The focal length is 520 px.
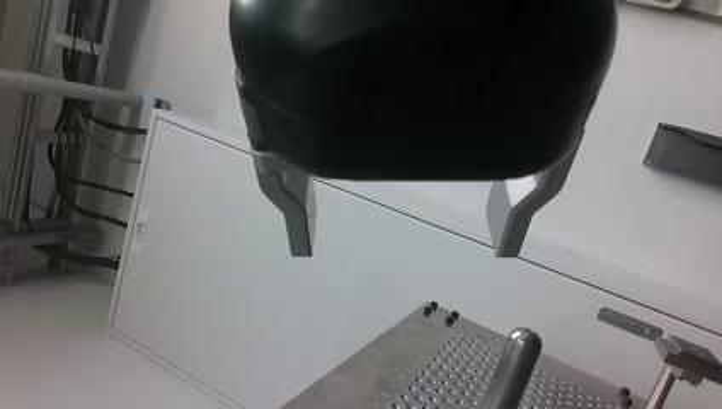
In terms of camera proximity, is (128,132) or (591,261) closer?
(591,261)

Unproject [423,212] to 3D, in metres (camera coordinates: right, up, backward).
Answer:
(0.126, 0.019, -1.162)

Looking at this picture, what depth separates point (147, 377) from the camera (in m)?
1.39

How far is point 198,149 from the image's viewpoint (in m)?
1.40

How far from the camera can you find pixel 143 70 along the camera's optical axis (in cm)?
172.5

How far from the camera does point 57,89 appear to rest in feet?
4.75

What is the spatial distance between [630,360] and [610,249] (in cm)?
29.5

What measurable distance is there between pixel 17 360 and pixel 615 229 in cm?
149.3

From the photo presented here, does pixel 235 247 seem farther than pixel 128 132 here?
No

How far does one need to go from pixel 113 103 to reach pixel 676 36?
1.57 metres

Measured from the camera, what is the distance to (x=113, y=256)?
5.878ft

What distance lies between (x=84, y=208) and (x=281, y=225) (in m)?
0.89

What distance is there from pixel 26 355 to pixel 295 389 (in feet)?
2.29

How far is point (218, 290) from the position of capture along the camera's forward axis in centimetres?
138.7

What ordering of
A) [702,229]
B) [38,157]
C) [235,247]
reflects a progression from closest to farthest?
[702,229], [235,247], [38,157]

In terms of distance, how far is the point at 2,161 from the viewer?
161.6 cm

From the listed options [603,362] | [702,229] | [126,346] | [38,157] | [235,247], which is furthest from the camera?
[38,157]

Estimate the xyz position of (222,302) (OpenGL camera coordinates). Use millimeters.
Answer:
(-387, -218, -1383)

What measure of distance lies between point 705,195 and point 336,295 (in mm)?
857

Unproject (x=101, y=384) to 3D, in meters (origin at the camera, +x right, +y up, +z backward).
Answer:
(-0.671, -0.413, -1.313)

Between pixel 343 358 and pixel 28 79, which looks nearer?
pixel 343 358

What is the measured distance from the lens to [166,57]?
66.54 inches

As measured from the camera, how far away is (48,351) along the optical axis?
1365 mm
